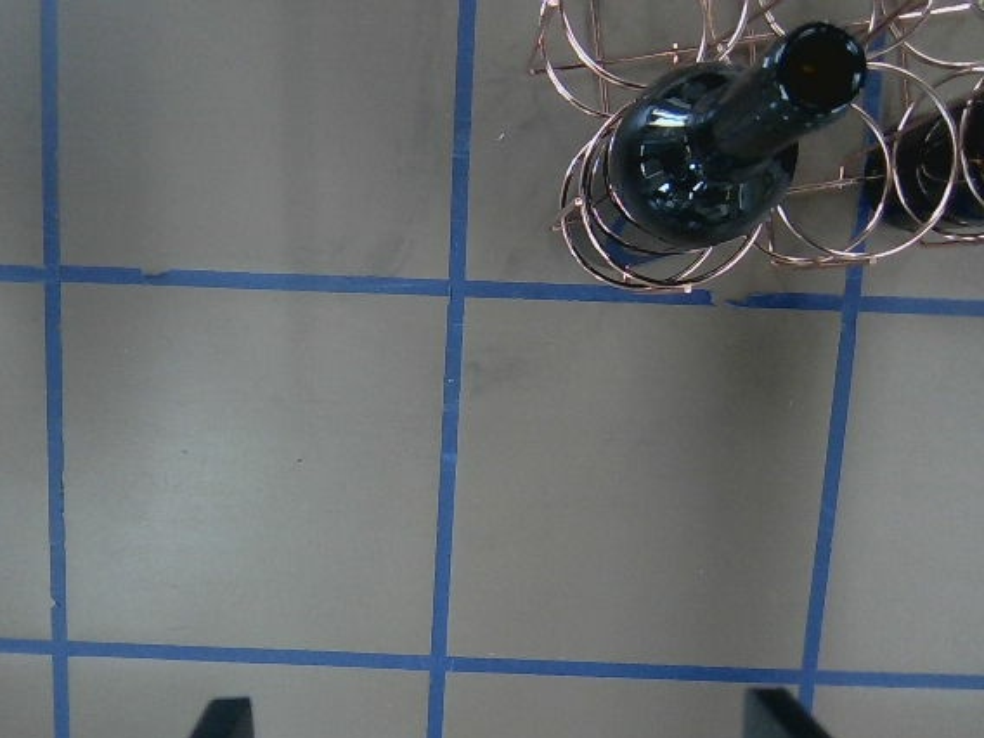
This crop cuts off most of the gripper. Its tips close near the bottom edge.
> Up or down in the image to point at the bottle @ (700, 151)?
up
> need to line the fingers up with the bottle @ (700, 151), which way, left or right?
right
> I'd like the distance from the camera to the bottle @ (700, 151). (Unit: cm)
29.2 cm
